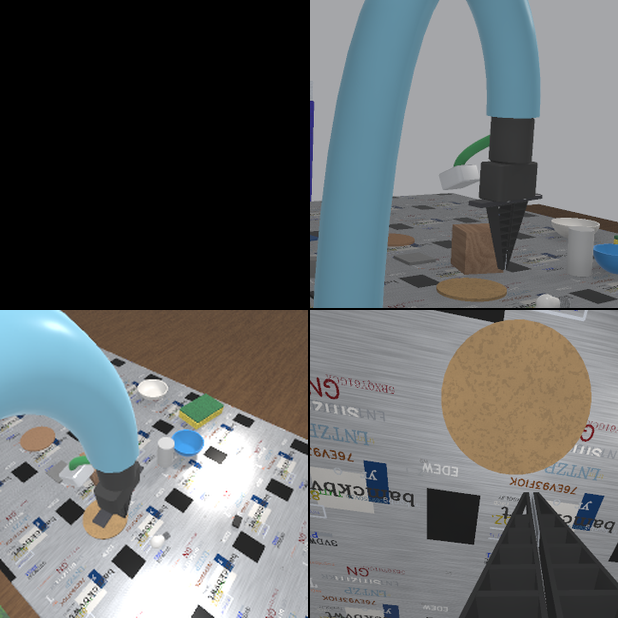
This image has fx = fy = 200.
Query: Tell me if the coaster @ 516,396 is nearer to the camera than 10 inches. Reply YES or NO.
Result: YES.
Query: Say the depth of the surface at 527,405. (Unit: inches) Leave out the unit.
Result: 4.9
Query: Can you measure the surface at 482,445 to the surface at 348,313, in inches? Leave out the unit.
Result: 4.1
Query: please estimate depth for the surface at 574,497
(Unit: inches) Leave out the unit.
Result: 5.8
